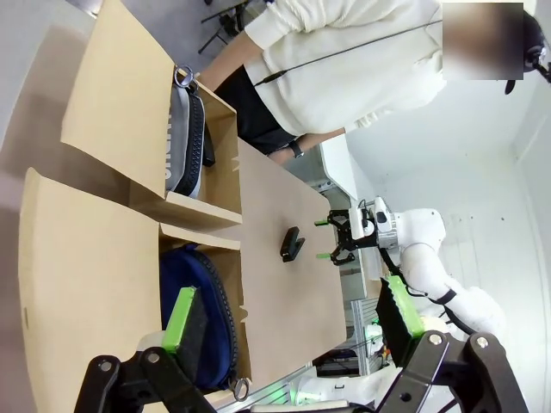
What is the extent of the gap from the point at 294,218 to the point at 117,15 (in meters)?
0.759

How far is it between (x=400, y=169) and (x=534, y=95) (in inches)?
66.67

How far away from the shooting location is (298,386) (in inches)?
39.02

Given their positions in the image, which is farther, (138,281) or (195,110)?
(195,110)

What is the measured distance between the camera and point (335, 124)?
88.7 cm

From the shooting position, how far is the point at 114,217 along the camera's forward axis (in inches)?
11.72

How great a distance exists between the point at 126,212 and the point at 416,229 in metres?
0.659

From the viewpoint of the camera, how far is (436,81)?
727 millimetres

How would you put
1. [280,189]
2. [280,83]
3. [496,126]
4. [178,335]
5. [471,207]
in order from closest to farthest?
[178,335] < [280,83] < [280,189] < [496,126] < [471,207]

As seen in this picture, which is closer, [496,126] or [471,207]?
[496,126]

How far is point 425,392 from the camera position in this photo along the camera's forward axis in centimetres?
6.5

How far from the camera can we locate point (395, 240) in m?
0.744

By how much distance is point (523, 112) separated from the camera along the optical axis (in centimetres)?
222.7

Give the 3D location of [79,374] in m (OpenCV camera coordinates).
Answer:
(-0.165, 0.138, 0.200)

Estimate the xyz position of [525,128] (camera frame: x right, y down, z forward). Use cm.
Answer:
(253.4, -83.8, 235.8)

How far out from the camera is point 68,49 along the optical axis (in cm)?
36.0

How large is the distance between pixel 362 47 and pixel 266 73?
0.270m

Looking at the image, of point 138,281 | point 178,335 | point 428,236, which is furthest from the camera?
point 428,236

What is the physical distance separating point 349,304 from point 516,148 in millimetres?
2572

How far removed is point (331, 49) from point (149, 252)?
66.0 cm

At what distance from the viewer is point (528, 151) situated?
8.060 ft

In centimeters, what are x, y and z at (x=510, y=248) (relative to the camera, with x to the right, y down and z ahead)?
(243.0, 38.3, 256.4)
